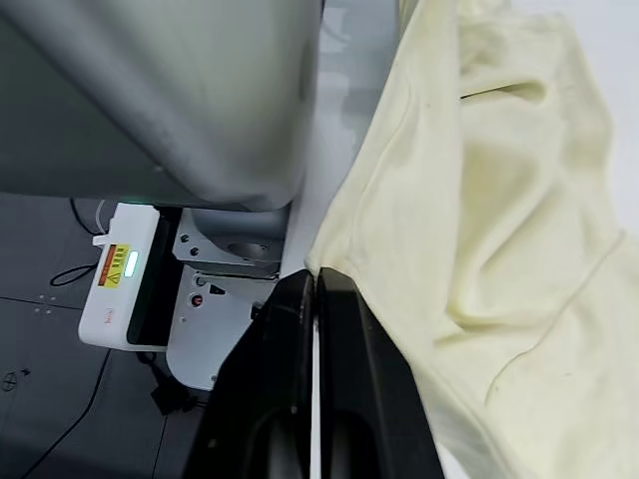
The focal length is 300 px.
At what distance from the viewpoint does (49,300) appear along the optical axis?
90.0 cm

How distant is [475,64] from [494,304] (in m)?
0.177

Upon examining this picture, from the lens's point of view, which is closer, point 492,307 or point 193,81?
point 193,81

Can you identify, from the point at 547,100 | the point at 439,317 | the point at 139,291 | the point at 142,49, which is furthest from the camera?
the point at 139,291

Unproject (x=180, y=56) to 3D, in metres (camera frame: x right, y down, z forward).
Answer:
(-0.033, -0.047, 0.072)

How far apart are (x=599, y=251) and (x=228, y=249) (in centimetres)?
24.8

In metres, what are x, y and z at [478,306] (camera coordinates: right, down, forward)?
(0.088, 0.027, 0.165)

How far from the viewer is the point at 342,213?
112mm

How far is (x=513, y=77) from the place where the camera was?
0.219 metres

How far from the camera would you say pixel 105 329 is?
0.592 m

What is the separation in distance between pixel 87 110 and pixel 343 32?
26.0 cm

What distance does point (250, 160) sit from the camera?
10.9 centimetres

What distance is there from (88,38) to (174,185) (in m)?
0.050

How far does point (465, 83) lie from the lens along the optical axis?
8.50 inches

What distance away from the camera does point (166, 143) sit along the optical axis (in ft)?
0.271

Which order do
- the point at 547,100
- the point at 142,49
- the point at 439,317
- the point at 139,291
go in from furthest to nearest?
the point at 139,291 > the point at 547,100 > the point at 439,317 > the point at 142,49

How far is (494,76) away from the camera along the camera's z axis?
0.218 metres

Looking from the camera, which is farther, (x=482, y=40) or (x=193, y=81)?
(x=482, y=40)

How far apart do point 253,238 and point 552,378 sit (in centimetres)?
19.9

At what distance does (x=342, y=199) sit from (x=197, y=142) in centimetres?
5.2

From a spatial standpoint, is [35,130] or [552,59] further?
[552,59]

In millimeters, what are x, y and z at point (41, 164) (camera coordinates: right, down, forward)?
(-91, -30, 99)

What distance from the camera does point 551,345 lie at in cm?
16.5
